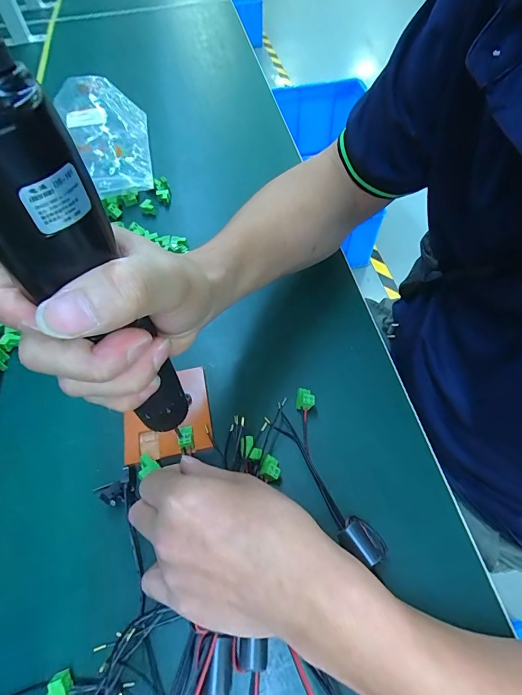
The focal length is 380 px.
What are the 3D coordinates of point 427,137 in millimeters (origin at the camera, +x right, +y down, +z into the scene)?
(125, -158, 288)

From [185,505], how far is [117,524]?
0.331 feet

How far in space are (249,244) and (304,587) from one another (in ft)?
0.701

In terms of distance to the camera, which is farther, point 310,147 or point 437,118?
point 310,147

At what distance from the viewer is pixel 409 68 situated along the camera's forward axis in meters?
0.281

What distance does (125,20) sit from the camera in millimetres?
809

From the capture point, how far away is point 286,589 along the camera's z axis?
7.72 inches

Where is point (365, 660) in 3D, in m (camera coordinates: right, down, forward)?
(0.050, 0.150, 0.184)

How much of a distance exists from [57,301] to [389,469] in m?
0.265

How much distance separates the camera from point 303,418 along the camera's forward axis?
0.331 metres

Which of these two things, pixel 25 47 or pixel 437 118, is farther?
pixel 25 47

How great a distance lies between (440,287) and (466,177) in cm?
13.0

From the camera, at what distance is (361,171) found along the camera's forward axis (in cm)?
33.2

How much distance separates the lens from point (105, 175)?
0.469 meters

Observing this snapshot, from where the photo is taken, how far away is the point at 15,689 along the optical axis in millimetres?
240

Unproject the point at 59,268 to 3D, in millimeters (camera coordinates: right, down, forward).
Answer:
(-78, -31, 150)

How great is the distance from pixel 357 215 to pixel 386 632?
1.054 ft

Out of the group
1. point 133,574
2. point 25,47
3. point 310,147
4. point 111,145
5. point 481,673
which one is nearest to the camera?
point 481,673

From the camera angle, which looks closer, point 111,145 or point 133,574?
point 133,574

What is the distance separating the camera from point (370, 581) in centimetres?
19.6

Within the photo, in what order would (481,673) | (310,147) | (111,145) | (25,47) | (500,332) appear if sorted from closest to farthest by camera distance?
(481,673), (500,332), (111,145), (25,47), (310,147)

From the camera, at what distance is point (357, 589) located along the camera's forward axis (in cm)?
19.1

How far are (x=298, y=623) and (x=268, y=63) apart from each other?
2814 millimetres
